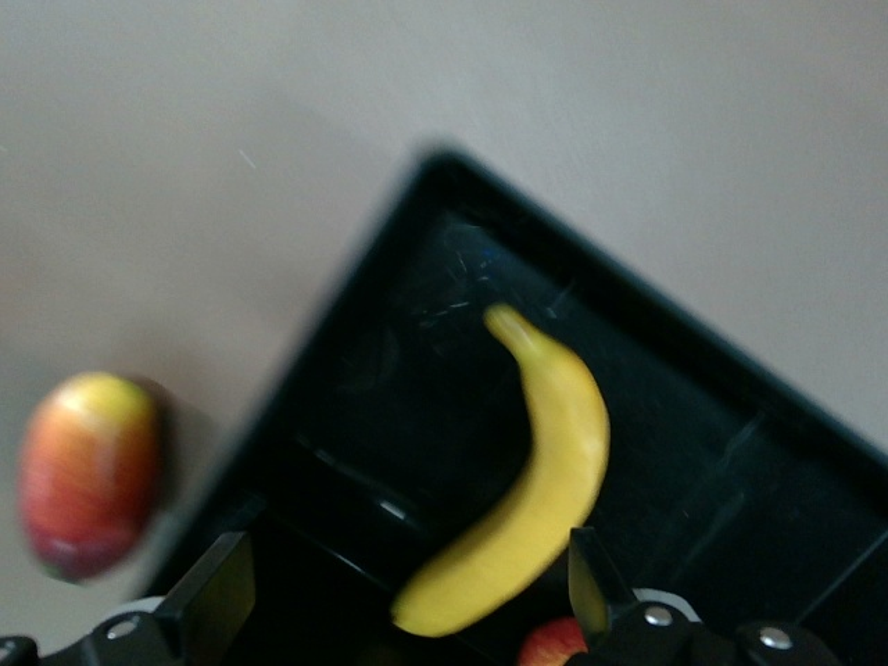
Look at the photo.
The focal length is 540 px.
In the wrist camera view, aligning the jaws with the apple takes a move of 7.2 centimetres to the right and 12.5 centimetres down.
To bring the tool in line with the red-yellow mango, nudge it left.
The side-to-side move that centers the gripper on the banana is 5.4 centimetres to the right.
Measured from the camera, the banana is 27.5 centimetres away.
